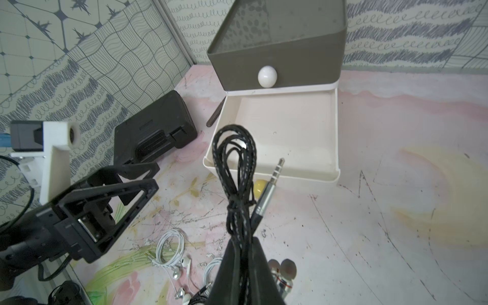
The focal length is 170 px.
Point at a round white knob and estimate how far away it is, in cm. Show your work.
Pixel: (267, 75)
Endpoints: (257, 76), (277, 76)
Size in the image = 277 - 257 = 20 px
True size ≈ 2.8 cm
Distance from the camera = focal length × true size / size in the image = 170 × 2.8 / 20 = 23.8 cm
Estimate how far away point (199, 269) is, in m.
0.321
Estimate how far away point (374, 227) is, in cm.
27.2
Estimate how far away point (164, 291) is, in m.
0.320
